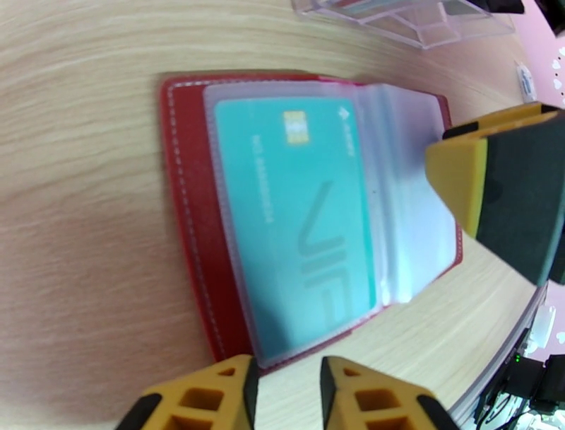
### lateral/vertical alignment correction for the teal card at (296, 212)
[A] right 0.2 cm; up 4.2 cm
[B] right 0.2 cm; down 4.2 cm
A

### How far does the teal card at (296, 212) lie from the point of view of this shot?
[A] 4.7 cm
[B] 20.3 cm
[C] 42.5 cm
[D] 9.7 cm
D

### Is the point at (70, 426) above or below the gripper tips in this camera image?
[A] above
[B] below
B

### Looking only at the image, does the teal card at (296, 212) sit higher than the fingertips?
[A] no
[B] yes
B

